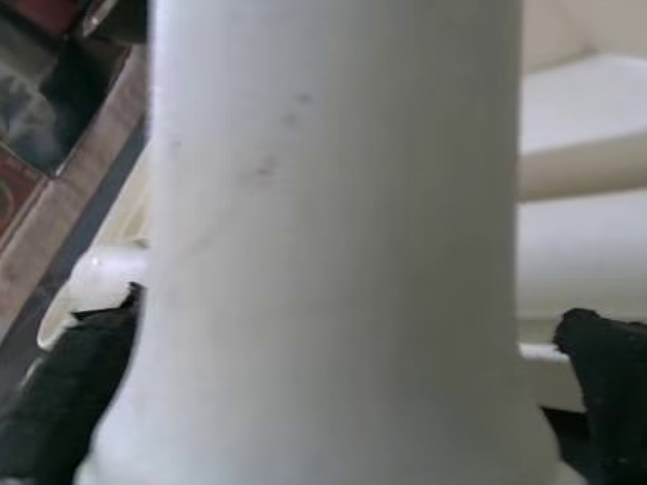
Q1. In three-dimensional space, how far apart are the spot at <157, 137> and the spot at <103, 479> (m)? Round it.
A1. It's about 0.03 m.

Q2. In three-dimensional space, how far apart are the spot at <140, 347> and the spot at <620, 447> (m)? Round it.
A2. It's about 0.06 m.

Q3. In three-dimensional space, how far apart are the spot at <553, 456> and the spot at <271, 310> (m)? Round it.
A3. It's about 0.04 m.

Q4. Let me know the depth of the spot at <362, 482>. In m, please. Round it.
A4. About 0.05 m from the camera.

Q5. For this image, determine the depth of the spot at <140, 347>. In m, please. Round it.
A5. Around 0.06 m.

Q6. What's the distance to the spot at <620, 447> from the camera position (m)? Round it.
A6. It's roughly 0.08 m from the lens.

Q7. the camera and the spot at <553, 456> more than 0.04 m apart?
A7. yes

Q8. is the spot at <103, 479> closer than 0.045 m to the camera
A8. no

